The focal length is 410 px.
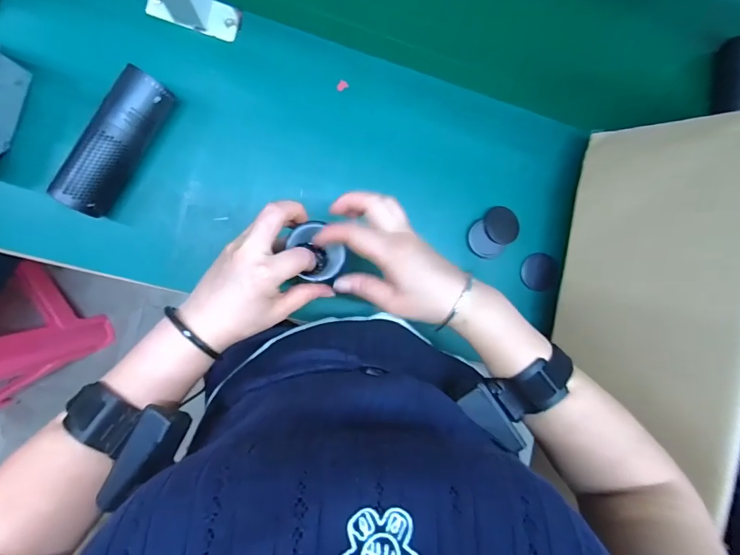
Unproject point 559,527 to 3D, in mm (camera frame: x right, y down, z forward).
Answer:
(84, 111, 181)

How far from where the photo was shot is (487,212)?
538 mm

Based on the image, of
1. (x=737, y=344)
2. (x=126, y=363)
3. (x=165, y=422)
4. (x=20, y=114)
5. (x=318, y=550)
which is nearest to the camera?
(x=318, y=550)

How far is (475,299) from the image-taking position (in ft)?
1.099

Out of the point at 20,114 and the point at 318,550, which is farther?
the point at 20,114

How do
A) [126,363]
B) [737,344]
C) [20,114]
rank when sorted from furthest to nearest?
[20,114]
[737,344]
[126,363]

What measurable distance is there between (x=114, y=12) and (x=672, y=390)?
0.740 m

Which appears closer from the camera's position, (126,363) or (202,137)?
(126,363)

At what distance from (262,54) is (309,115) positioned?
0.290ft

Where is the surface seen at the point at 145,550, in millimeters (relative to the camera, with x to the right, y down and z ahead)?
(-85, 103, 154)

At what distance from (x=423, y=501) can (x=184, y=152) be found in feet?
1.531

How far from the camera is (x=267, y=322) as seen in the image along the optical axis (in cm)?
34.0

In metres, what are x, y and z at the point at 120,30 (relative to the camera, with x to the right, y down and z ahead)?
(-0.290, -0.288, 0.474)

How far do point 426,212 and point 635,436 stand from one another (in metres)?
0.334

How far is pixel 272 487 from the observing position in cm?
17.3

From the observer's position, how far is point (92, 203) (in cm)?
44.9

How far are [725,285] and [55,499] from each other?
0.585m

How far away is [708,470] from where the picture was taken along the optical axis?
393 mm

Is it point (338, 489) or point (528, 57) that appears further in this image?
point (528, 57)

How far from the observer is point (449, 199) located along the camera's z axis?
1.753ft

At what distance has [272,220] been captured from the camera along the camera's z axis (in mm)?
318

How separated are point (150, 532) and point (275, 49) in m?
0.506

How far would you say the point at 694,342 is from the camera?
0.410 m
